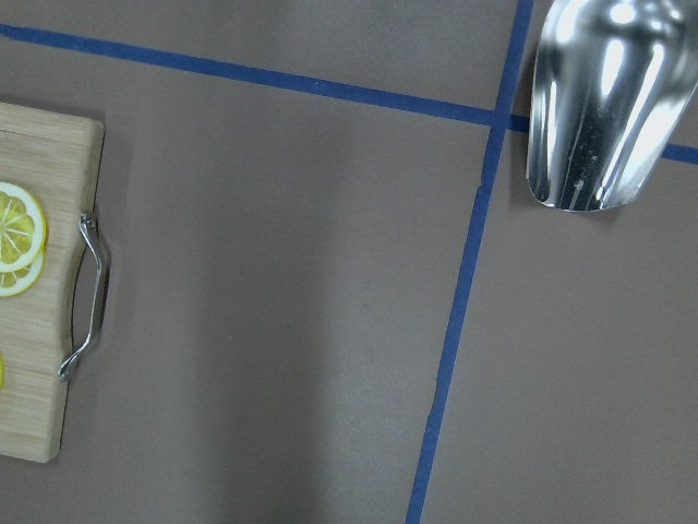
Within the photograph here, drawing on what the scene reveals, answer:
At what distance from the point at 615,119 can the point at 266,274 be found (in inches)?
9.42

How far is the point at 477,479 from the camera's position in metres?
0.35

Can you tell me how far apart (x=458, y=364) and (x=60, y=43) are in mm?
342

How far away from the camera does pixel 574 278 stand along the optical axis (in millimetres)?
332

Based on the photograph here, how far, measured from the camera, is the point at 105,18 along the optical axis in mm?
332

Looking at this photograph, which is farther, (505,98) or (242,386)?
(242,386)

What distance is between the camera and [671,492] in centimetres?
34.2

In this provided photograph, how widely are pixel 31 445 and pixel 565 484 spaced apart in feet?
1.20

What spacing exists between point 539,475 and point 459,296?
136 millimetres

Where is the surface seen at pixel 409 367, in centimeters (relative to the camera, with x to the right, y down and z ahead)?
(4.0, 7.3, 34.2)

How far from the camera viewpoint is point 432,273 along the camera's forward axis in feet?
1.10

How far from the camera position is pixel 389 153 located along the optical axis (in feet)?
1.08

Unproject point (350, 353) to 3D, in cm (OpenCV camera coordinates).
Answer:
(0.0, 6.3, 34.3)

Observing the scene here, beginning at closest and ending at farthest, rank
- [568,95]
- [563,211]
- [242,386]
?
1. [568,95]
2. [563,211]
3. [242,386]

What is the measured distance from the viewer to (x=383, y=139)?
1.081 feet

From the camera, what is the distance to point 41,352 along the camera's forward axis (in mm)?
337

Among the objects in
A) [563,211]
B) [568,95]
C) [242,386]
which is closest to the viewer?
[568,95]

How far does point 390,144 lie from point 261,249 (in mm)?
111

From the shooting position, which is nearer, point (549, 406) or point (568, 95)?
point (568, 95)

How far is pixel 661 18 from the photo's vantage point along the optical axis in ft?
0.96

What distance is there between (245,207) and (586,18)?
239 mm

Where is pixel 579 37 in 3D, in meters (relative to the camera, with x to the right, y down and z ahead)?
(0.136, -0.132, 0.298)
